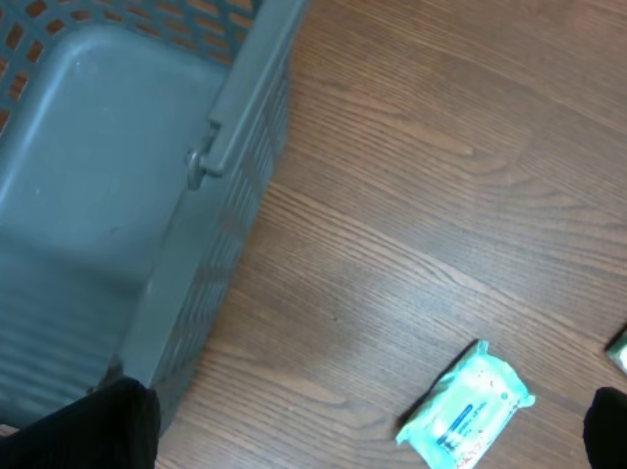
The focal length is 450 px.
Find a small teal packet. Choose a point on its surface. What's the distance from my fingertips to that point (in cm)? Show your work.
Where the fingertips would meet: pixel (364, 407), depth ≈ 9.5 cm
Small teal packet: pixel (454, 426), depth ≈ 41.8 cm
Forward = object depth - fingertip depth = 41.8 - 9.5 = 32.3 cm
Right of the fingertips ≈ 8.1 cm
Down from the fingertips ≈ 13.2 cm
Straight-line distance = √(forward² + right² + down²) = √(32.3² + 8.1² + 13.2²) = 35.8 cm
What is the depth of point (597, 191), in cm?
47.6
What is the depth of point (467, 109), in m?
0.475
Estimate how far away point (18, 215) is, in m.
0.422
